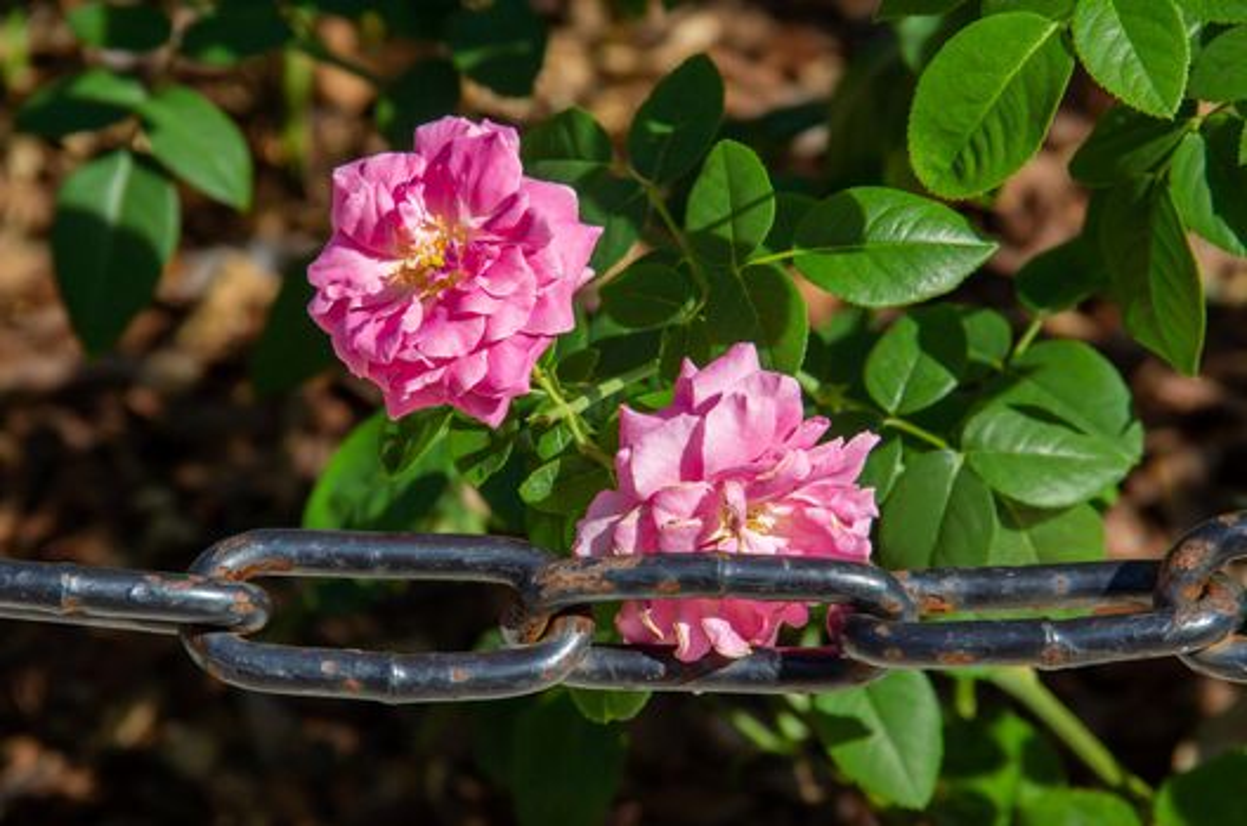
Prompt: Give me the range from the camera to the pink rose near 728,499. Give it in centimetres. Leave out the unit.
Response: 70.6

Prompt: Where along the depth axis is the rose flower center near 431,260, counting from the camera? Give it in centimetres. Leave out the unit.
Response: 73.6

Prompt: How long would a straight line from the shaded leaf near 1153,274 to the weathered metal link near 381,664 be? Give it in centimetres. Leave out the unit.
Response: 25.9

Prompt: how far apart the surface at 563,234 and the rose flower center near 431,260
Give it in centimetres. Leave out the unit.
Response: 3.2

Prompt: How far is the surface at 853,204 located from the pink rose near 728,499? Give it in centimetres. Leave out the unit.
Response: 11.8

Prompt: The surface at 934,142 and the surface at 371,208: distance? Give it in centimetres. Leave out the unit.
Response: 14.5

